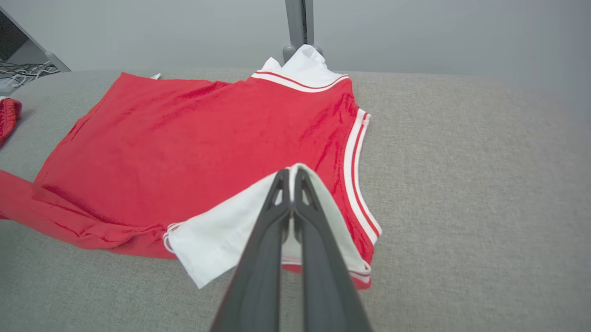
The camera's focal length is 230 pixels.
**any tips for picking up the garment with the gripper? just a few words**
pinch a raised fold, lift gently

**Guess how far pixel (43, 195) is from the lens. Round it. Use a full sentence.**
Seen from the camera, pixel (43, 195) lies at a depth of 26 centimeters.

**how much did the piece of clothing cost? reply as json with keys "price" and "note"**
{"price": null, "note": "can't tell the price from the photo"}

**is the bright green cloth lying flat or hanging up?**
there's no bright green cloth, the one here is red and white and it's lying on the grey surface.

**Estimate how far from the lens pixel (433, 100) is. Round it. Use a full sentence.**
Pixel (433, 100) appears at a camera distance of 29 centimeters.

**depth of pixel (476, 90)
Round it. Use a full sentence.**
The distance from the camera to pixel (476, 90) comes out to 30 centimeters.

